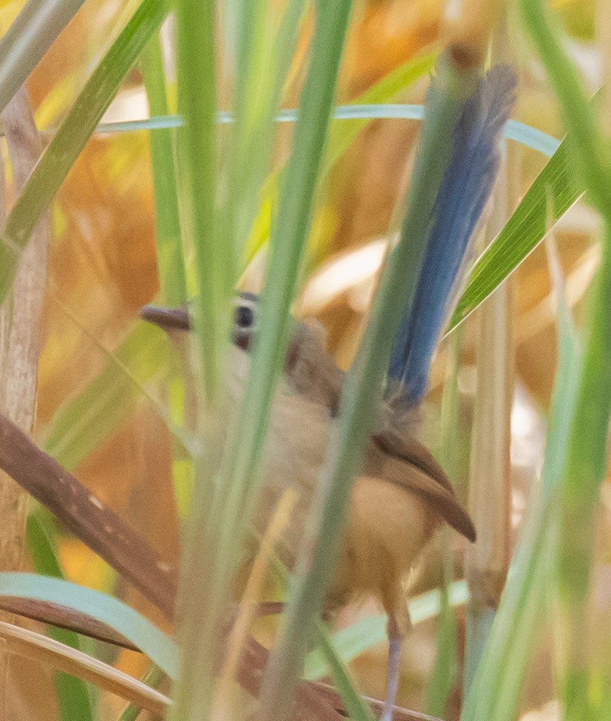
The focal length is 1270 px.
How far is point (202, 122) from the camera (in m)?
0.210
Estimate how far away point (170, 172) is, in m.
0.283
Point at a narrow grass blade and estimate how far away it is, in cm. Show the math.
Position in the image: (165, 182)
Endpoints: (151, 38), (173, 306)
Span in the image = sqrt((173 - 151)^2 + (306 - 38)^2) = 269 px
Real span: about 6.0 cm
Depth = focal length * real span / span in the image = 1270 * 6.0 / 269 = 28.3 cm
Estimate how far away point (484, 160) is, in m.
0.289
